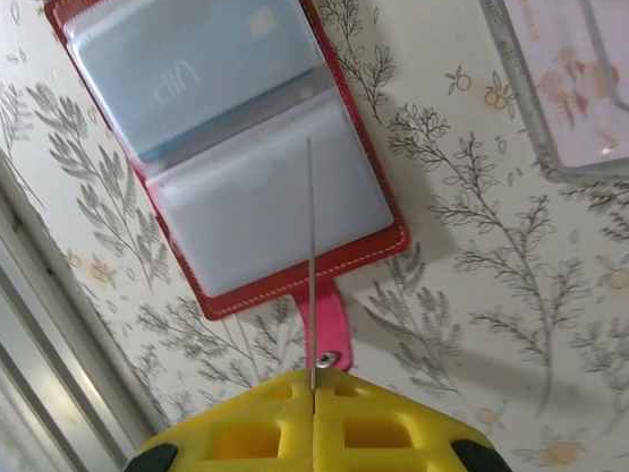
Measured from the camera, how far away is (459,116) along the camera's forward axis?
180 millimetres

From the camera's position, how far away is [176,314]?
226 millimetres

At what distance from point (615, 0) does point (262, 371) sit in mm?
210

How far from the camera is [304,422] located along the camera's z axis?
0.226ft

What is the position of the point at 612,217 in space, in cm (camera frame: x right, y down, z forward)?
(12.4, -0.8, 18.4)

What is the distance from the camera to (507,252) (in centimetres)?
19.5

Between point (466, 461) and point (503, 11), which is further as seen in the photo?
point (503, 11)

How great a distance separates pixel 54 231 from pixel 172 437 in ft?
0.633

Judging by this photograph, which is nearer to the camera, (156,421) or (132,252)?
(132,252)

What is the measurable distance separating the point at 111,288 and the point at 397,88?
17.0 centimetres

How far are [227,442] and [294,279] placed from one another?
0.431ft

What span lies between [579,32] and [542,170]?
0.179 ft

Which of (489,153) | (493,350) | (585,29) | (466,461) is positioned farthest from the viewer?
(493,350)

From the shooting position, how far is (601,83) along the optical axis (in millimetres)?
149

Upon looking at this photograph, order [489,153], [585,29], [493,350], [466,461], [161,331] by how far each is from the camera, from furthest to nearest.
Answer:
[161,331]
[493,350]
[489,153]
[585,29]
[466,461]

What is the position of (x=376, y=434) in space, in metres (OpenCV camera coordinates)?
(0.010, 0.032, 0.073)

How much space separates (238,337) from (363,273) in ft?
0.239

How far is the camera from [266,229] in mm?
196

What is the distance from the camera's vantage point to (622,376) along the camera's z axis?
206 millimetres

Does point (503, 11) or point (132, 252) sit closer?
point (503, 11)

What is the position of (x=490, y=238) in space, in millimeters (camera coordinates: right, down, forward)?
(76, 1, 194)

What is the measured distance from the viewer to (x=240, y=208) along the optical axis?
0.637 ft

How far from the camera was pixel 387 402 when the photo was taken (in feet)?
0.246
